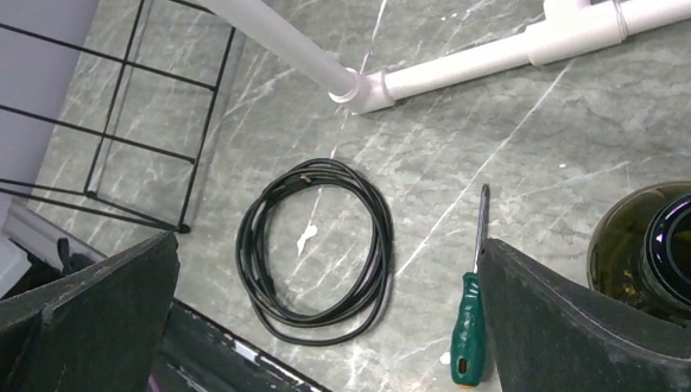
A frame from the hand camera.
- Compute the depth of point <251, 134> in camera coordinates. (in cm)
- 57.5 cm
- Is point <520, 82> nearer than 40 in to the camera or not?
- yes
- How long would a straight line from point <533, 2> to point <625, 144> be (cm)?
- 14.7 cm
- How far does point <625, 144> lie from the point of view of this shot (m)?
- 0.386 m
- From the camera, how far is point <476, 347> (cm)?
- 39.5 cm
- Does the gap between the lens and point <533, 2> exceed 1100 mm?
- no
